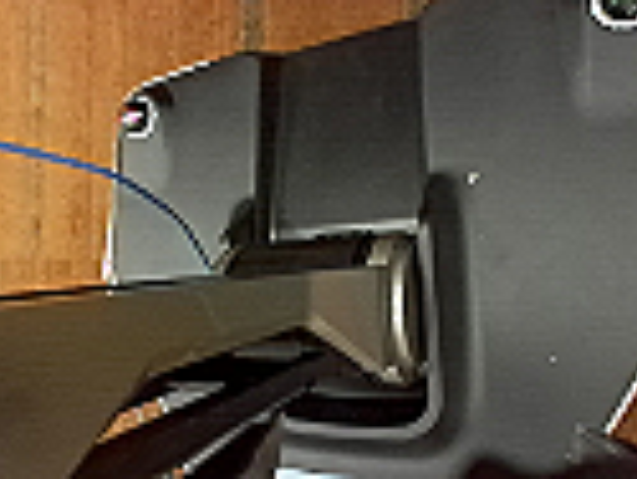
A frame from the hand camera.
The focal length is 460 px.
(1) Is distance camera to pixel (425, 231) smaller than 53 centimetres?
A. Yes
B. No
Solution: A.
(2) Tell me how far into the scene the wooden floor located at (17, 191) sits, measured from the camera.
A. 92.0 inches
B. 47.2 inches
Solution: B.
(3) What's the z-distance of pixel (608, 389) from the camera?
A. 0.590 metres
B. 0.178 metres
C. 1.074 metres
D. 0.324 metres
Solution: D.
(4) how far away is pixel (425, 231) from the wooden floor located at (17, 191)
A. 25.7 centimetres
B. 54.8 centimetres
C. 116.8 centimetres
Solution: C.
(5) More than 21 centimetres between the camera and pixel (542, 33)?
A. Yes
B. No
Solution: A.
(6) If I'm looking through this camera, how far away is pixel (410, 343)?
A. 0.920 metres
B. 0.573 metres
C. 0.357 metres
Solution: C.
